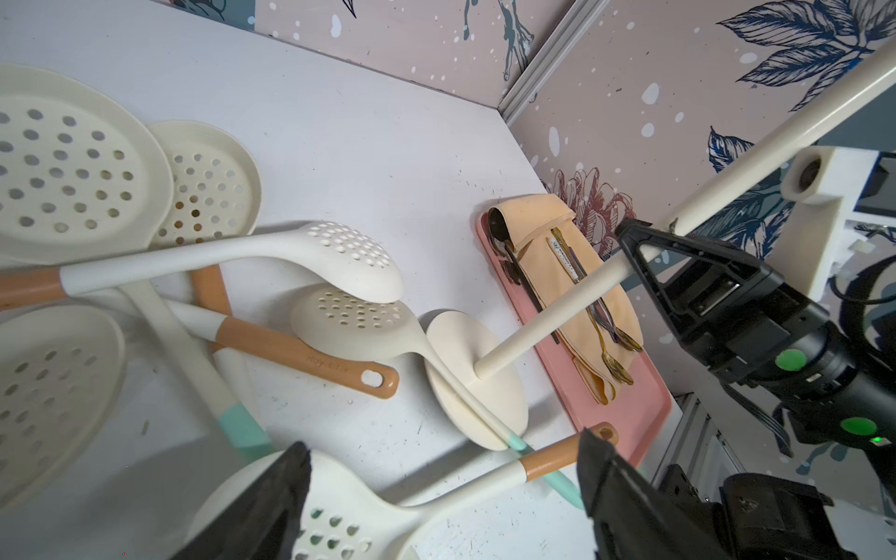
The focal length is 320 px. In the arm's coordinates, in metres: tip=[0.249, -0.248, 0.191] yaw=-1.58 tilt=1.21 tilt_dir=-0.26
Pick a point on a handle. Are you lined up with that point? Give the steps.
Handle: pixel (266, 343)
Where the gripper would land if lowered vertically: (323, 491)
Gap right in the image ≈ -0.053 m
Gap up in the image ≈ 0.077 m
Image right, in the arm's axes = (cos(yaw), sin(yaw)) = (cos(-1.58), sin(-1.58)) = (-0.009, -1.000)
Image up, in the arm's axes = (-sin(yaw), cos(yaw)) = (1.000, -0.009)
Move = gap right × image right + gap up × image up = -0.053 × (-0.009, -1.000) + 0.077 × (1.000, -0.009) = (0.077, 0.052) m
New position = tip + move = (0.249, -0.248) + (0.077, 0.052) = (0.326, -0.196) m
Distance to move = √(0.077² + 0.052²) = 0.093 m
Lined up (within 0.02 m)? 0.093 ≥ 0.02, so no
